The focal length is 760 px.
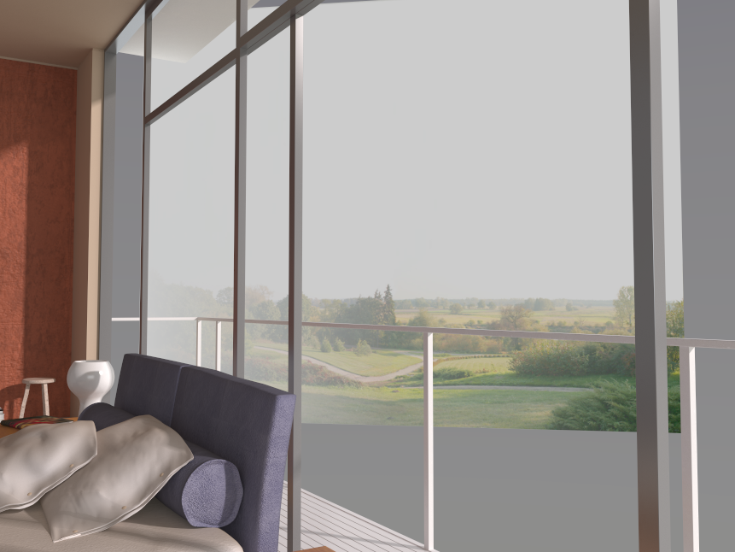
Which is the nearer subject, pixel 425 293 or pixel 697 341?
pixel 697 341

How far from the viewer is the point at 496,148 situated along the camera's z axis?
22143 millimetres

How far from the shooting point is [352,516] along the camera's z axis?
158 inches

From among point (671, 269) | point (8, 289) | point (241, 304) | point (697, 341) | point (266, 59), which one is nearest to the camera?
point (697, 341)

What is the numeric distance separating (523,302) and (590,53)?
7.43 meters

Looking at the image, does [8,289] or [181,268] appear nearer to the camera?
[8,289]

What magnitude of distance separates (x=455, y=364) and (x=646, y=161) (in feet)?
68.1

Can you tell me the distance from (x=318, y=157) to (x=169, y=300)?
20.9ft

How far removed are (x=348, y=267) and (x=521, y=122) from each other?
6576 millimetres

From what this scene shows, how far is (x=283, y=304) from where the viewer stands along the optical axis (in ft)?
74.7

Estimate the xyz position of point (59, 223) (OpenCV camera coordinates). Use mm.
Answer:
(-2524, -430, 6123)

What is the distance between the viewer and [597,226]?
71.2 feet

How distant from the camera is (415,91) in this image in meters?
22.5

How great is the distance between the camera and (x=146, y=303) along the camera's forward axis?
16.1 ft

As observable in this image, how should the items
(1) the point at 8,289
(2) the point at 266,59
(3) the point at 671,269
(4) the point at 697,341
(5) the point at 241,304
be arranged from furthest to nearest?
(2) the point at 266,59 > (3) the point at 671,269 > (1) the point at 8,289 > (5) the point at 241,304 > (4) the point at 697,341

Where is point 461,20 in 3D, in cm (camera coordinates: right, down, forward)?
(278, -758, 2242)

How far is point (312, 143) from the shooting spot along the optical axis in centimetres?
2287

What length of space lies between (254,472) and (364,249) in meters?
20.5

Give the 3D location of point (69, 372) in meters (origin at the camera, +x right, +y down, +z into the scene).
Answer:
(-1.45, 0.47, 3.65)

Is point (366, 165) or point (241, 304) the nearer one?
point (241, 304)

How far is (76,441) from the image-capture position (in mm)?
2385

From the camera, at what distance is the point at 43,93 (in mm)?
6091

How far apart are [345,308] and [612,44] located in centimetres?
1085
